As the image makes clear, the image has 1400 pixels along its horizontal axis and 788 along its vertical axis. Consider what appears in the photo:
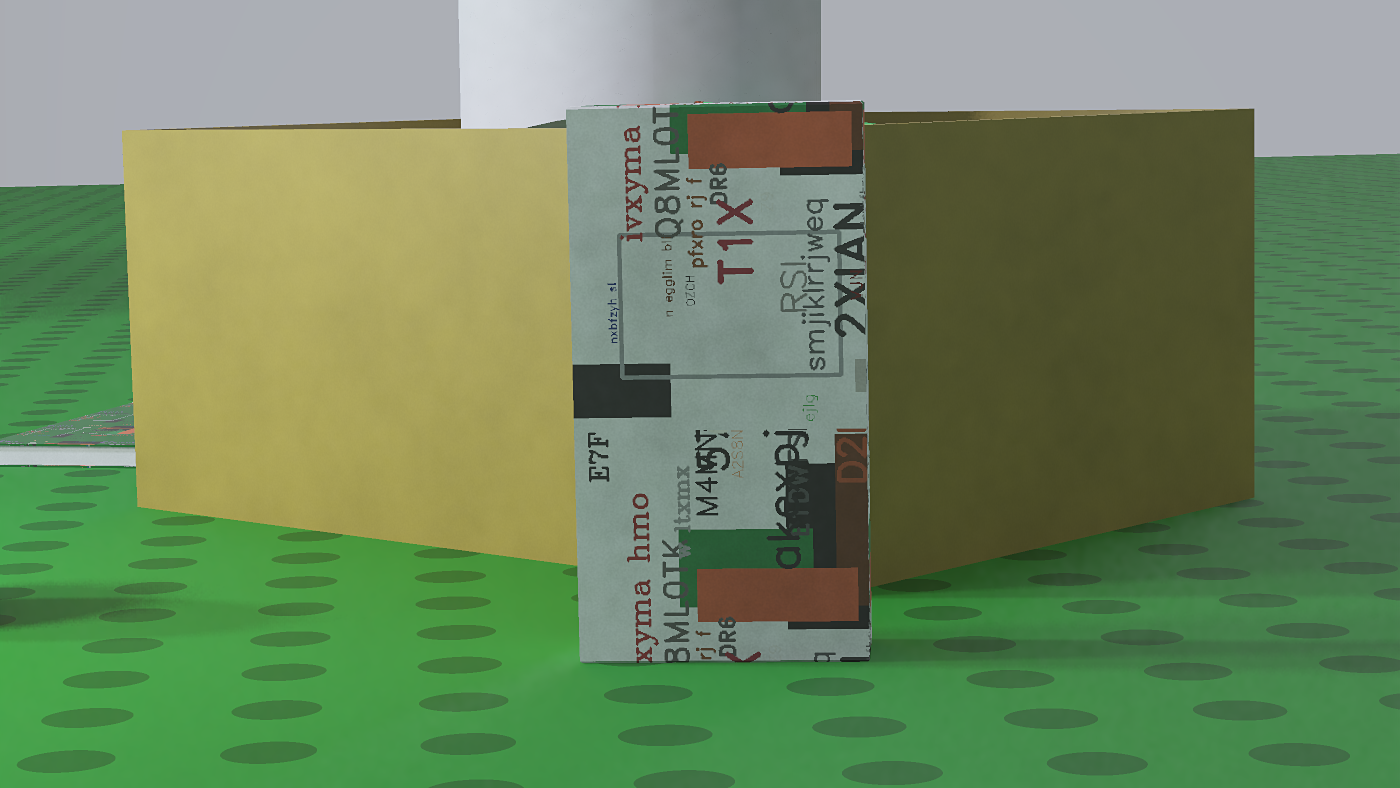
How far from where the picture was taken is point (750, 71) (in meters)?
1.276

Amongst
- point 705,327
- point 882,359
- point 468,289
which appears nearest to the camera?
point 705,327

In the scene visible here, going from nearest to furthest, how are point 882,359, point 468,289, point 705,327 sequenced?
point 705,327 < point 882,359 < point 468,289

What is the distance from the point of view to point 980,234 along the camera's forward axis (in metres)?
1.109

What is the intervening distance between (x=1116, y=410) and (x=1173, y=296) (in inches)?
2.42

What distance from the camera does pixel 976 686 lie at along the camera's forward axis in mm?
894

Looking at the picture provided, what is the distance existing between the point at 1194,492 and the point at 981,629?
0.277 meters

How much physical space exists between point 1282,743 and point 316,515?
534 millimetres

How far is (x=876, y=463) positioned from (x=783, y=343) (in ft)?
0.507

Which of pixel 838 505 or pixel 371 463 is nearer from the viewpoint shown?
pixel 838 505

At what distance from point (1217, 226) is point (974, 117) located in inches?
6.07

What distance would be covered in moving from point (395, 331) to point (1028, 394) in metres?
0.260

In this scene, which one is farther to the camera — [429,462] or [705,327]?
[429,462]

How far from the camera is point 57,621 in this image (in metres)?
1.035

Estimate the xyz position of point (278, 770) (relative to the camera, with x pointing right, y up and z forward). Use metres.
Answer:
(-0.117, -0.104, 0.804)

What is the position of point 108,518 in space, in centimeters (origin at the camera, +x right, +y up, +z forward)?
(-26.1, -5.5, 128.0)

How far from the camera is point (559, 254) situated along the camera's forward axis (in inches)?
44.13

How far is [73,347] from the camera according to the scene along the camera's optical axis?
2127 mm

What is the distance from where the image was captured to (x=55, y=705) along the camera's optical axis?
2.934 ft

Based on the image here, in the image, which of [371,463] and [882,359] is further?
[371,463]

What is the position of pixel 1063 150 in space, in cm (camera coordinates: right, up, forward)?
(14.4, 9.6, 114.7)

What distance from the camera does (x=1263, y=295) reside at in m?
2.380

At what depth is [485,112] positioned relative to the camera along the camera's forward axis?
1292mm
